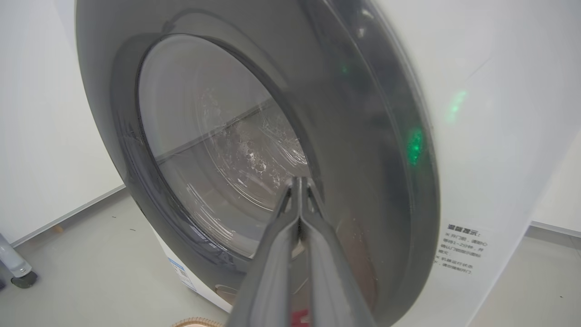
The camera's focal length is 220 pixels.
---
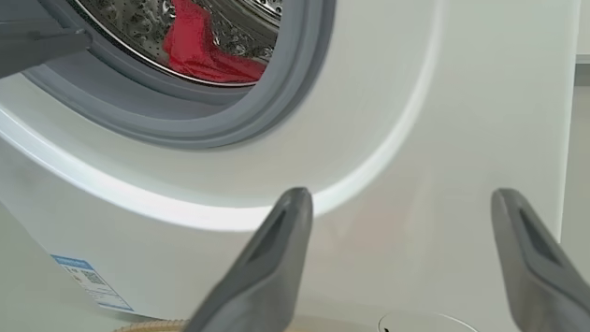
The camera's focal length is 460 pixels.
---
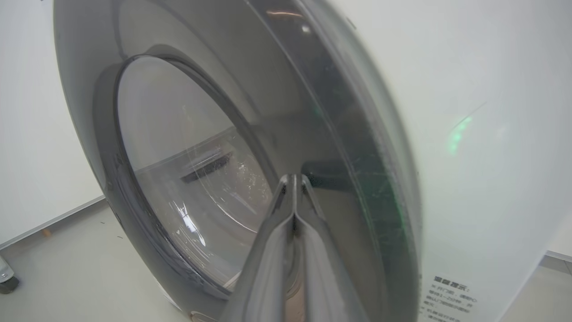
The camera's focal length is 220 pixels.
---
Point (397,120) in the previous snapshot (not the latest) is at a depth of 28 cm.
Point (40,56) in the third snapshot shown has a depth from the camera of 66 cm.
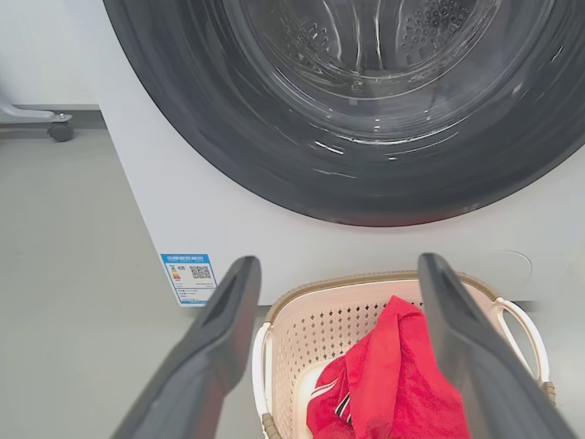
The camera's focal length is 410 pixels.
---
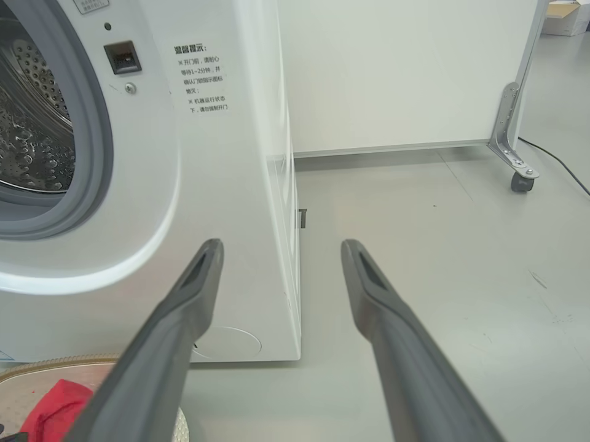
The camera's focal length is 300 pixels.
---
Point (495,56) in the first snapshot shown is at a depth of 10 cm.
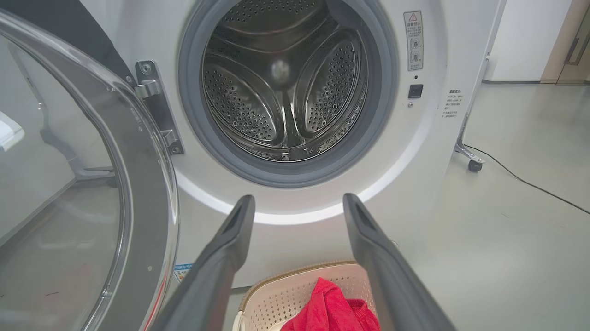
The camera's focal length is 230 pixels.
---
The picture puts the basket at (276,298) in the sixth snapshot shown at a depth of 43 cm.
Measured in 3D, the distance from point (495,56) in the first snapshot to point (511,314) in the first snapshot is 78 cm.
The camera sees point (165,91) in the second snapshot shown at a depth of 43 cm.
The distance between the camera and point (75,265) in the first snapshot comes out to 66 cm.
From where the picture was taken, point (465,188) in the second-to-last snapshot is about 82 cm away.
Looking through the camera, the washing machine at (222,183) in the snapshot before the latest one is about 25 cm away.
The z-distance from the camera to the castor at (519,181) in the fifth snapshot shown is 78 cm.
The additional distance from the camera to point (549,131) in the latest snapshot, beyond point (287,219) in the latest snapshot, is 93 cm.
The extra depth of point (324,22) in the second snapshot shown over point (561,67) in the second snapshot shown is 6 cm.
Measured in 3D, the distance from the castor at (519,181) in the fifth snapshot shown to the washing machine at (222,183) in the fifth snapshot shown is 81 cm.
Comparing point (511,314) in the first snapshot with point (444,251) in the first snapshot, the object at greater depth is point (511,314) in the first snapshot.
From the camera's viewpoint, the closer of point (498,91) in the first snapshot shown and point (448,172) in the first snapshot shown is point (498,91) in the first snapshot shown.
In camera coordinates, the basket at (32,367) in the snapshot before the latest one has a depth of 34 cm.
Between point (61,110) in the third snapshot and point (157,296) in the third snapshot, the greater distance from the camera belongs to point (61,110) in the third snapshot.
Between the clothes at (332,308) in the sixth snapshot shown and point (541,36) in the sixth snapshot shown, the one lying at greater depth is point (541,36) in the sixth snapshot shown.
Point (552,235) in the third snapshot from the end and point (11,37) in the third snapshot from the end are 122 cm apart.
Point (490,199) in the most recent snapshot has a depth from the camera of 82 cm.
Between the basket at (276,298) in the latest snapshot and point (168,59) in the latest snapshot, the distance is 44 cm.
